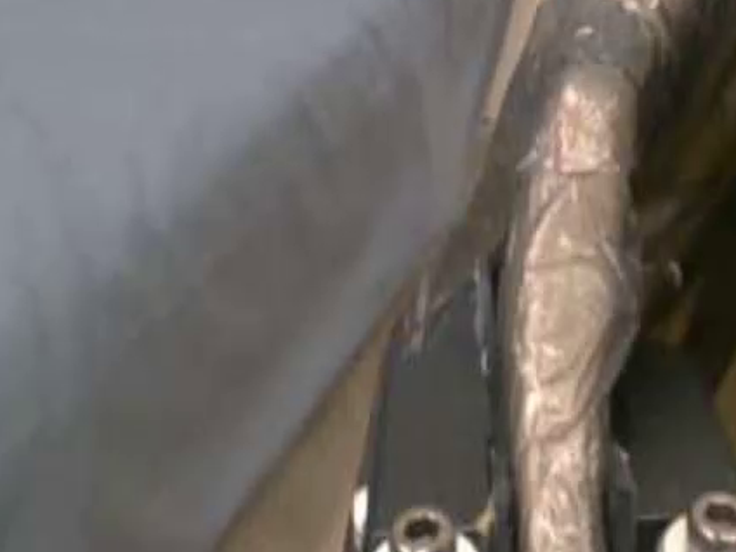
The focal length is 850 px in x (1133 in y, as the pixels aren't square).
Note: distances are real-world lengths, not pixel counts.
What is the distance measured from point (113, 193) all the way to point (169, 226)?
28 millimetres

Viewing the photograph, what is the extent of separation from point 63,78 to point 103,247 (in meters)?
0.114

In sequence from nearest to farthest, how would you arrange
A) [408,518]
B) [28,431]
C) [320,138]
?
[408,518] < [28,431] < [320,138]

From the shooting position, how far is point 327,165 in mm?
536

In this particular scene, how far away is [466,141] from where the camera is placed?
0.747m

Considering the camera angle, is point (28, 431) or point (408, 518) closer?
point (408, 518)

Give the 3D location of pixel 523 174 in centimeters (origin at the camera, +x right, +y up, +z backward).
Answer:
(2.3, 1.1, -12.7)

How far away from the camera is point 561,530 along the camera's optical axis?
0.101 metres

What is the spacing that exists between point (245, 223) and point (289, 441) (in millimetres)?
147

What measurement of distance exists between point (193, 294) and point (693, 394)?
1.145 feet

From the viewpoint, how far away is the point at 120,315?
40.2 cm

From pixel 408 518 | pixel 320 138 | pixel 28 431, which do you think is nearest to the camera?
pixel 408 518

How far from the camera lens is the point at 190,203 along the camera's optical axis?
17.40 inches

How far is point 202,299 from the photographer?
0.445 meters

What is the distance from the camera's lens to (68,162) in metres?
0.436

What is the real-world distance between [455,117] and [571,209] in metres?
0.602

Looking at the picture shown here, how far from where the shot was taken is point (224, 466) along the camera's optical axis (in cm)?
50.4

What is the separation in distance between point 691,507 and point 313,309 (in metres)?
0.470

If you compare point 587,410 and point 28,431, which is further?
point 28,431

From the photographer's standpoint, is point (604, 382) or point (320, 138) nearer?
point (604, 382)

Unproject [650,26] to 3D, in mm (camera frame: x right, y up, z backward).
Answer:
(44, 29, -130)

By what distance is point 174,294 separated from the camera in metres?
0.427

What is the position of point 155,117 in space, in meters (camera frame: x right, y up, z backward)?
(-0.111, 0.062, -0.468)
